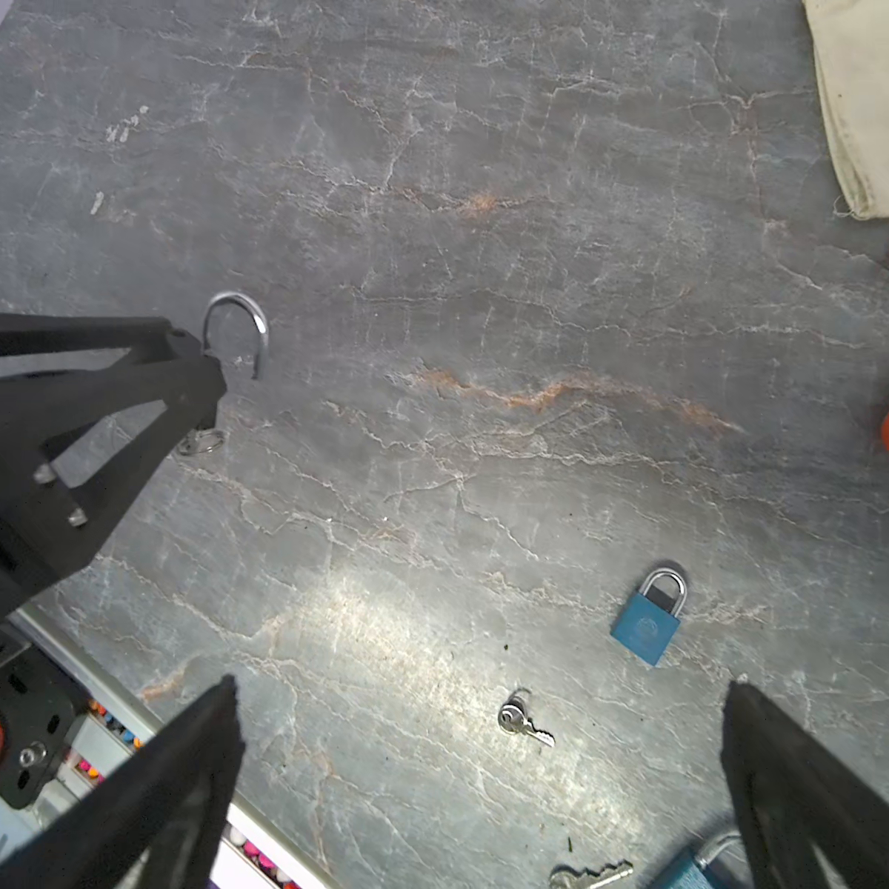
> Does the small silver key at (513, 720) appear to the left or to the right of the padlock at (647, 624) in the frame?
left
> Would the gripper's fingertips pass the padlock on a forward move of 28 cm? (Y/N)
Y
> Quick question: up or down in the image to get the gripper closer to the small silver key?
down
